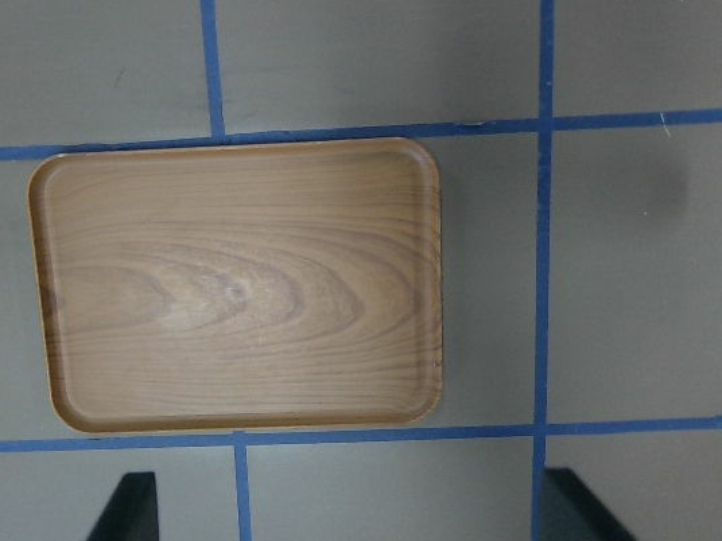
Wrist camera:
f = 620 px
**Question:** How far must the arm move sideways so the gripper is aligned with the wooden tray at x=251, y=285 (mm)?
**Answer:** I'd say 47 millimeters to the left.

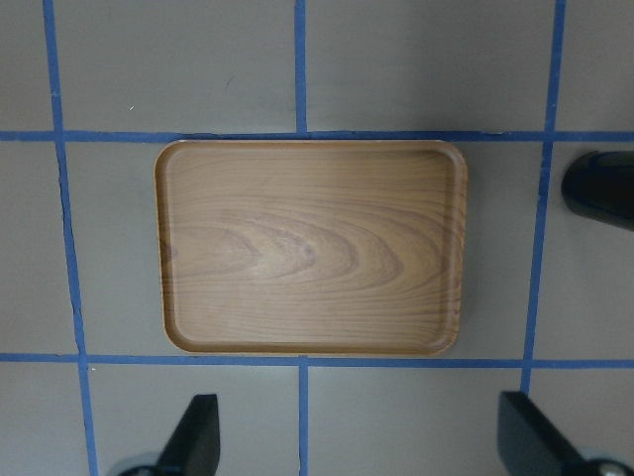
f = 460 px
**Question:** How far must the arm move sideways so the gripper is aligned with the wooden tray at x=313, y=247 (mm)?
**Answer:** I'd say 19 millimeters to the left.

